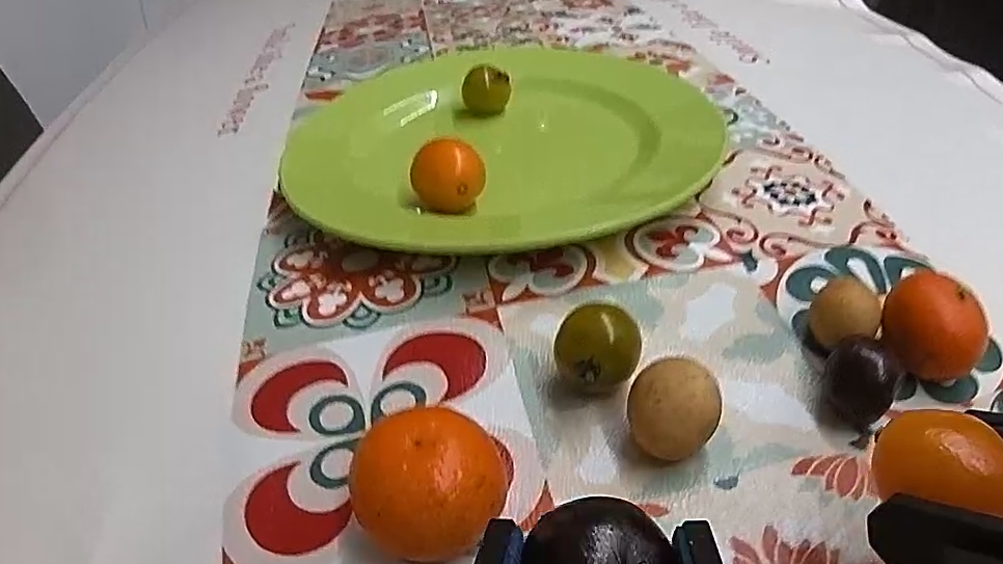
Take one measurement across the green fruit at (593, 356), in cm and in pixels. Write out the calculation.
True size ≈ 2.7 cm
Edge pixels: (578, 387), (618, 306)
Size in pixels = √((618 − 578)² + (387 − 306)²) = 90 px
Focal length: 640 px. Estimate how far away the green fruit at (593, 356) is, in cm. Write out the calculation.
Depth = focal length × true size / size in pixels = 640 × 2.7 / 90 = 19.2 cm
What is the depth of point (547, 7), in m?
0.509
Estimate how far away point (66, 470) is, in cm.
17.1
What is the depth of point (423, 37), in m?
0.452
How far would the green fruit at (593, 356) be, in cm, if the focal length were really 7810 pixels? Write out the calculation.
Depth = focal length × true size / size in pixels = 7810 × 2.7 / 90 = 234.3 cm
